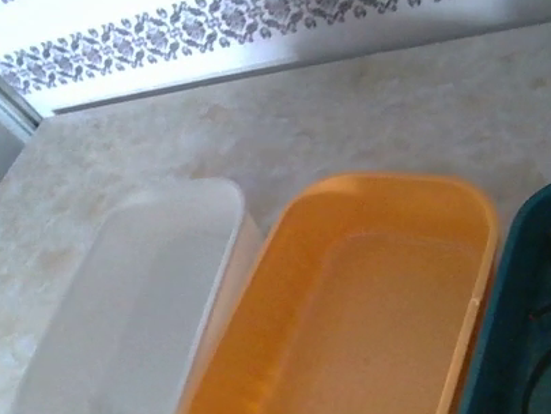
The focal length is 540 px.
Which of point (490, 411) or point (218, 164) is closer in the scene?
point (490, 411)

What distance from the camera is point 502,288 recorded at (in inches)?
11.61

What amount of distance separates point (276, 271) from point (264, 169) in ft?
0.597

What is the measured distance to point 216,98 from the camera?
69.1 centimetres

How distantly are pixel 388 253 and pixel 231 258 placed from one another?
0.123 m

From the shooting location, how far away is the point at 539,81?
0.469 metres

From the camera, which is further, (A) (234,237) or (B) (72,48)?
(B) (72,48)

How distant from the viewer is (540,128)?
437mm

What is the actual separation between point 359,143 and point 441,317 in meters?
0.211

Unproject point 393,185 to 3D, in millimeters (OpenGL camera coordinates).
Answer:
(86, 15, -389)

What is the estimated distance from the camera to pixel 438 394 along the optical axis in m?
0.334

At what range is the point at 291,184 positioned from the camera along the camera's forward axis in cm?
52.9

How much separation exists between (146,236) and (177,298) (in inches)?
3.05

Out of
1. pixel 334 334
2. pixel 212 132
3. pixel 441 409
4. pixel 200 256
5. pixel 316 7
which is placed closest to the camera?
pixel 441 409

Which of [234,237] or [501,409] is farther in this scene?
[234,237]

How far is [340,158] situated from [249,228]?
132 mm

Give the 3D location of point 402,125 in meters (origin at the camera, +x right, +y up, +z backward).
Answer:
(0.121, 0.077, -0.511)

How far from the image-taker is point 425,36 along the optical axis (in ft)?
1.909

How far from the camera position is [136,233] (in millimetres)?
529

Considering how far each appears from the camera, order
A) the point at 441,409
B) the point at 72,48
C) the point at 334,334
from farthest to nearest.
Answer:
1. the point at 72,48
2. the point at 334,334
3. the point at 441,409

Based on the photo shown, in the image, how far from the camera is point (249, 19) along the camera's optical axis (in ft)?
2.102

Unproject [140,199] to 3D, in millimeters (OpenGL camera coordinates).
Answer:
(-128, 6, -518)

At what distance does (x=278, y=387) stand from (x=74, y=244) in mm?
349
